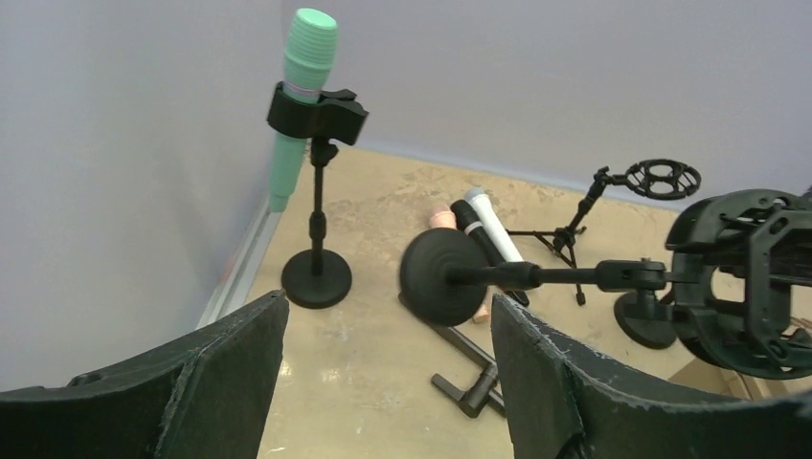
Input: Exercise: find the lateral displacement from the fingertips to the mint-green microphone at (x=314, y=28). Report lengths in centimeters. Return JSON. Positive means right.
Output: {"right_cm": -7.4}
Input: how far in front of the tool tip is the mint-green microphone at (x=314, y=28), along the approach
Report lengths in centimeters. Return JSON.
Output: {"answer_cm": 28.1}
